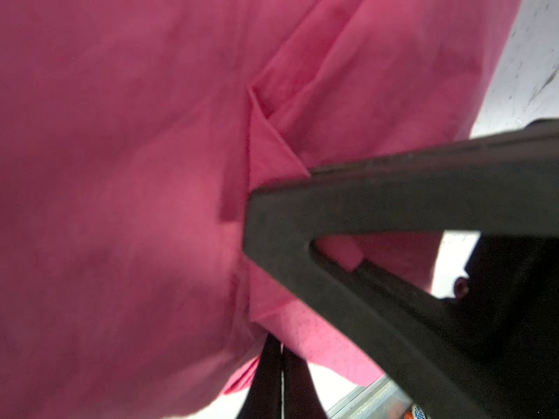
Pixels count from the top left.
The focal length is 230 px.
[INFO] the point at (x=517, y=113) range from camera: 12.9 cm
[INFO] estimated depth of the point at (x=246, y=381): 9.1 cm
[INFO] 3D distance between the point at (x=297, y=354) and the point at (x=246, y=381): 2.9 cm
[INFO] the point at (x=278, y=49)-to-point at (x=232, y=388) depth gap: 4.2 cm
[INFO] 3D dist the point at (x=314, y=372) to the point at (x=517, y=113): 18.2 cm
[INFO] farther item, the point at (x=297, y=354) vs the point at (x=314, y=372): the point at (x=314, y=372)
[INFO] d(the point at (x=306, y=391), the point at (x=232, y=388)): 4.0 cm
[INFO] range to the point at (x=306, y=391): 6.4 cm
